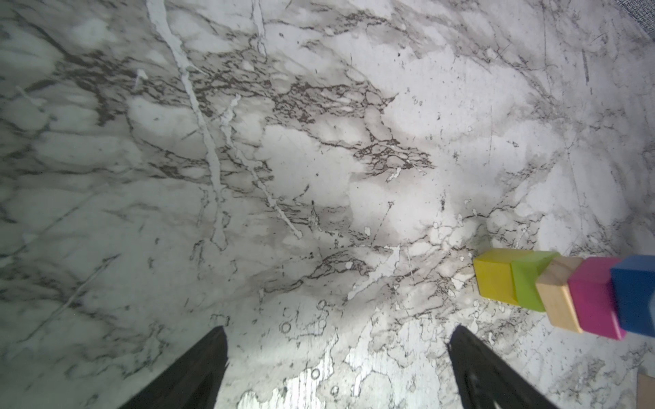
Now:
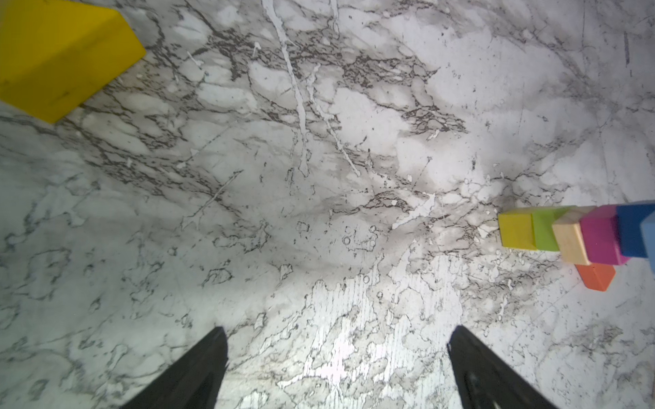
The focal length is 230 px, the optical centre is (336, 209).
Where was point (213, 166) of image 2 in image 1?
[66, 256]
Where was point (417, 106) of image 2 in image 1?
[372, 142]
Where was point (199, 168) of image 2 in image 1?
[39, 263]
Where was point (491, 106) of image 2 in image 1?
[458, 134]
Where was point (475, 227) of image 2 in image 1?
[448, 278]
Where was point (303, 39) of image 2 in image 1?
[214, 64]
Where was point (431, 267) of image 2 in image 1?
[399, 339]
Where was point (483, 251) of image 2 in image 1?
[459, 305]
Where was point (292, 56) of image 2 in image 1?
[197, 87]
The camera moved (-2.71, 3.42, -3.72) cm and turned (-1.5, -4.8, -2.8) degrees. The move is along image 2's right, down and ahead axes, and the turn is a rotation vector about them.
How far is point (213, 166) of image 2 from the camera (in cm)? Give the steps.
Match in image 1: (66, 256)
Lens distortion: small
Corrected for the turn = (66, 256) rotated by (1.5, 4.8, 2.8) degrees = (107, 234)
Disparity in x = 107 - 213 = -106 px
Pixels from centre = 107 - 336 = -229 px
Depth = (focal length * move right - pixels from centre * move ahead) / disparity = (230 * (-2.71) - (-229) * (-3.72)) / (-106) = (-623.3 - 851.88) / (-106) = -1475.18 / (-106) = 13.9 cm
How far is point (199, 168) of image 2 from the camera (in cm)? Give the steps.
Match in image 1: (39, 263)
Lens distortion: small
Corrected for the turn = (39, 263) rotated by (1.5, 4.8, 2.8) degrees = (85, 239)
Disparity in x = 85 - 199 = -114 px
Pixels from centre = 85 - 336 = -251 px
Depth = (focal length * move right - pixels from centre * move ahead) / disparity = (230 * (-2.71) - (-251) * (-3.72)) / (-114) = (-623.3 - 933.72) / (-114) = -1557.02 / (-114) = 13.7 cm
